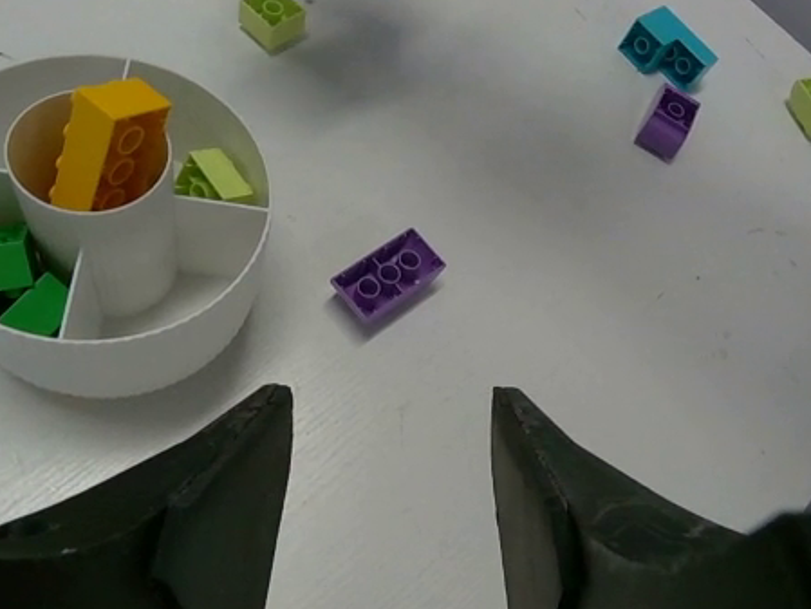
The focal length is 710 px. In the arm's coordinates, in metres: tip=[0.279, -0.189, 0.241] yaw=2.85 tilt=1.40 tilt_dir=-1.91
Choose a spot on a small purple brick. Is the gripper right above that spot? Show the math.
Small purple brick: pixel (394, 271)
Spot straight below the gripper: (280, 574)
Gap right in the picture ~ 0.047 m
Gap up in the picture ~ 0.167 m
Picture right, in the arm's axes = (cos(yaw), sin(yaw)) = (cos(2.85), sin(2.85)) = (-0.958, 0.287)
Picture up, in the arm's axes = (-sin(yaw), cos(yaw)) = (-0.287, -0.958)
Move = gap right * picture right + gap up * picture up = 0.047 * (-0.958, 0.287) + 0.167 * (-0.287, -0.958) = (-0.093, -0.146) m
New position = tip + move = (0.279, -0.189) + (-0.093, -0.146) = (0.186, -0.335) m
Distance to move = sqrt((-0.093)**2 + (-0.146)**2) = 0.173 m
Lined up (within 0.02 m)? 0.173 >= 0.02, so no
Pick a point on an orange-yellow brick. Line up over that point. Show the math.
Orange-yellow brick: pixel (112, 158)
Spot straight below the gripper: (280, 574)
Gap right in the picture ~ -0.092 m
Gap up in the picture ~ 0.132 m
Picture right, in the arm's axes = (cos(yaw), sin(yaw)) = (cos(2.85), sin(2.85)) = (-0.958, 0.287)
Picture up, in the arm's axes = (-sin(yaw), cos(yaw)) = (-0.287, -0.958)
Move = gap right * picture right + gap up * picture up = -0.092 * (-0.958, 0.287) + 0.132 * (-0.287, -0.958) = (0.050, -0.153) m
New position = tip + move = (0.279, -0.189) + (0.050, -0.153) = (0.329, -0.342) m
Distance to move = sqrt(0.050**2 + (-0.153)**2) = 0.161 m
Lined up already (within 0.02 m)? 0.161 >= 0.02, so no
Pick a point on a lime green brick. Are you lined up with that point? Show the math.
Lime green brick: pixel (273, 18)
Spot straight below the gripper: (280, 574)
Gap right in the picture ~ -0.042 m
Gap up in the picture ~ 0.346 m
Picture right, in the arm's axes = (cos(yaw), sin(yaw)) = (cos(2.85), sin(2.85)) = (-0.958, 0.287)
Picture up, in the arm's axes = (-sin(yaw), cos(yaw)) = (-0.287, -0.958)
Move = gap right * picture right + gap up * picture up = -0.042 * (-0.958, 0.287) + 0.346 * (-0.287, -0.958) = (-0.059, -0.344) m
New position = tip + move = (0.279, -0.189) + (-0.059, -0.344) = (0.220, -0.533) m
Distance to move = sqrt((-0.059)**2 + (-0.344)**2) = 0.349 m
Lined up (within 0.02 m)? 0.349 >= 0.02, so no
